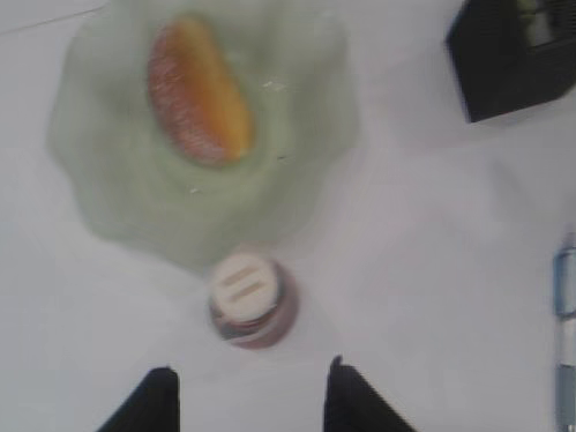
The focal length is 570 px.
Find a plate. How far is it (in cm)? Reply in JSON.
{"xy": [102, 150], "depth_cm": 42.7}
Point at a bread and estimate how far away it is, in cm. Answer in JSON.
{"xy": [196, 90], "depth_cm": 39.2}
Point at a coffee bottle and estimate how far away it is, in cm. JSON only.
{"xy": [252, 302], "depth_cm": 26.3}
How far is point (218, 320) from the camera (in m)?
0.333
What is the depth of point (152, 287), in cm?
43.5
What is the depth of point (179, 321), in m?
0.429
